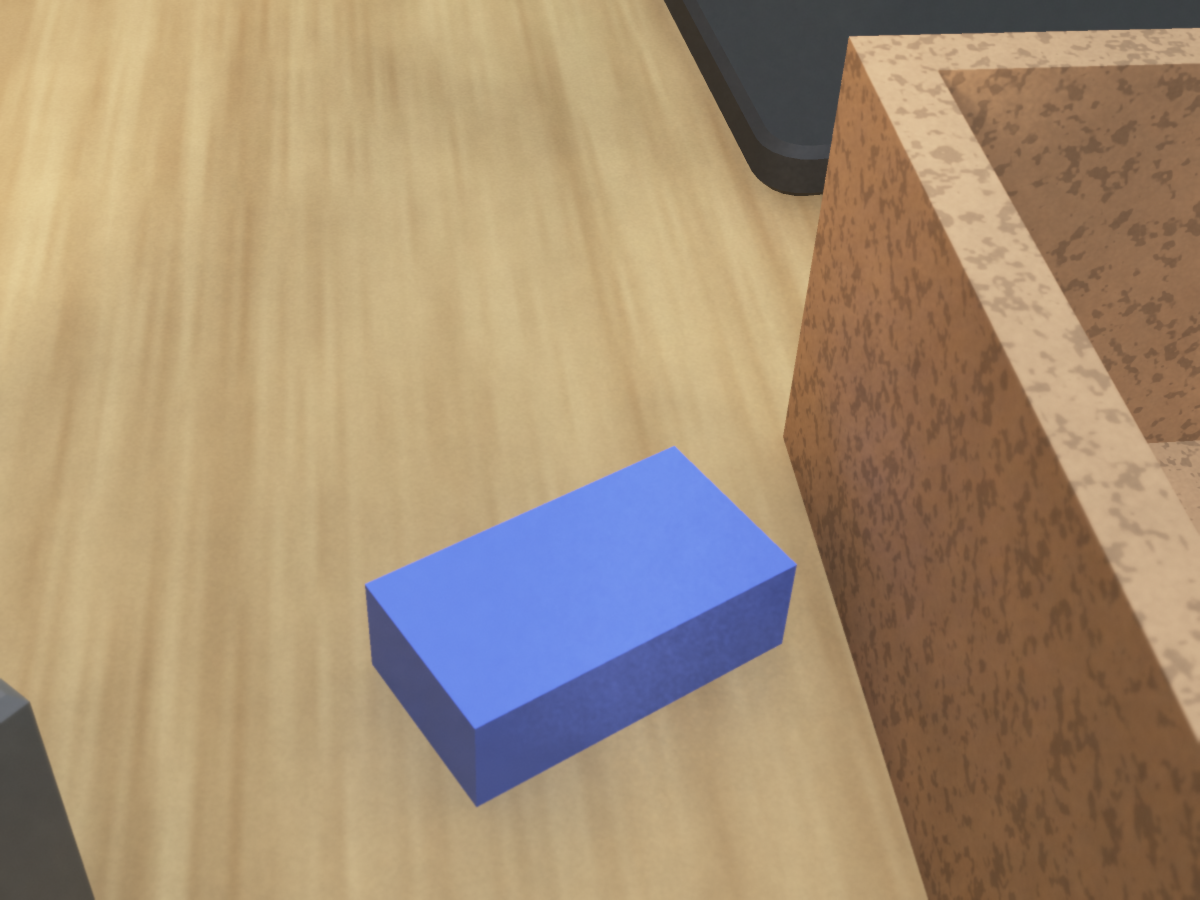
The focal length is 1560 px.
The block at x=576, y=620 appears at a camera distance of 21.2 centimetres.
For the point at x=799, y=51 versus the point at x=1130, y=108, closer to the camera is the point at x=1130, y=108.
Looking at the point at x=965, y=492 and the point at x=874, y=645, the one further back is the point at x=874, y=645.
